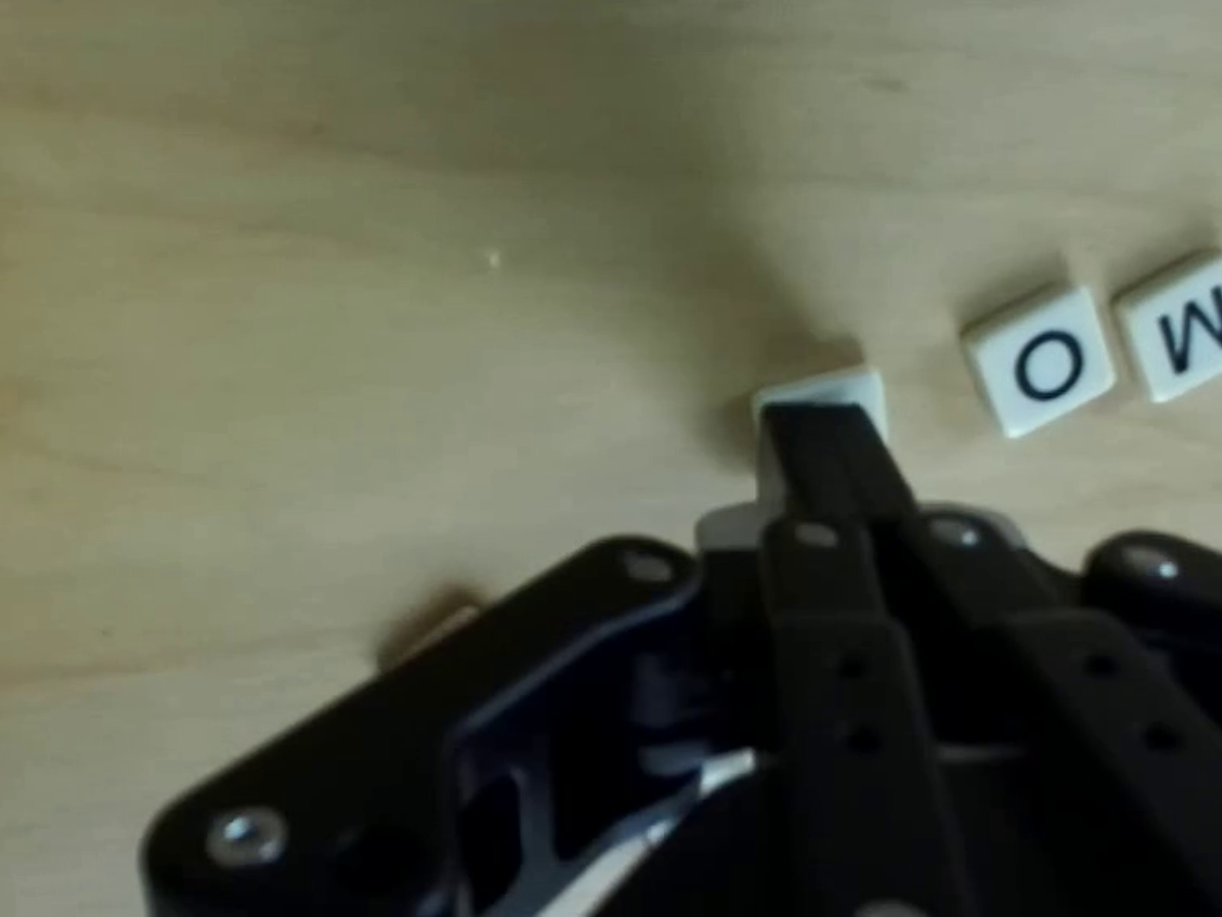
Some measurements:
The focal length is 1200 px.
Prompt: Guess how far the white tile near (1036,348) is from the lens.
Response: 17.6 cm

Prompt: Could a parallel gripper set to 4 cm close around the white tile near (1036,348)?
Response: yes

